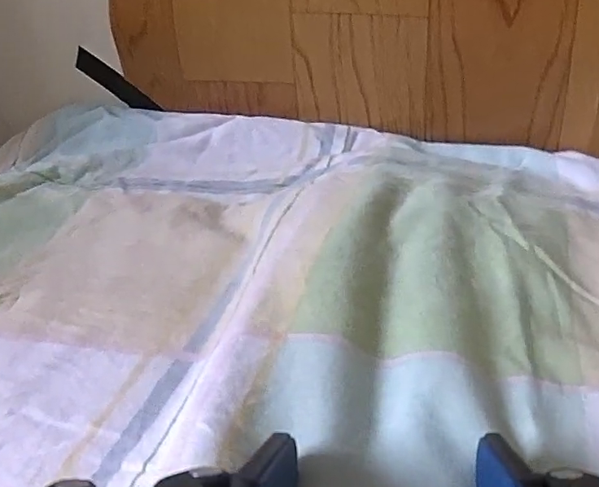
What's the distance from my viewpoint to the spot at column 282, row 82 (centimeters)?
Around 40.4 cm.
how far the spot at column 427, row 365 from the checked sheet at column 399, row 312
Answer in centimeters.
Around 3.0 cm, point to point.
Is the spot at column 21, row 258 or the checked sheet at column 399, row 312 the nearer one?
The checked sheet at column 399, row 312, I think.
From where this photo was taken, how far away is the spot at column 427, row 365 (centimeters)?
About 18.7 cm.
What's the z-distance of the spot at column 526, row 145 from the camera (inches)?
It's roughly 14.5 in from the lens.
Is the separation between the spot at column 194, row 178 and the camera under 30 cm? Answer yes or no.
no
